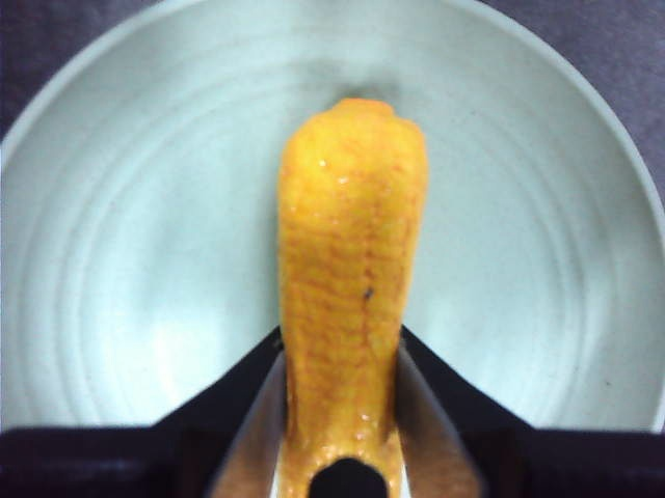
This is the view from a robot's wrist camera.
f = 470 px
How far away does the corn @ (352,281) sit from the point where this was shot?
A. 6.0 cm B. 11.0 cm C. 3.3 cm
B
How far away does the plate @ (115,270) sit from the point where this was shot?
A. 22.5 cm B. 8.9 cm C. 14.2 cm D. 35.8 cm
C
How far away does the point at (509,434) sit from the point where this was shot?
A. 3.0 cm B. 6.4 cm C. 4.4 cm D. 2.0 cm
B
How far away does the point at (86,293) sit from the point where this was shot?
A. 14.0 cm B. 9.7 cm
A
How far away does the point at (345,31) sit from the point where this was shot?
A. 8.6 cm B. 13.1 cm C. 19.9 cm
B
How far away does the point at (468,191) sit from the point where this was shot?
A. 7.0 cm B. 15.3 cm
B
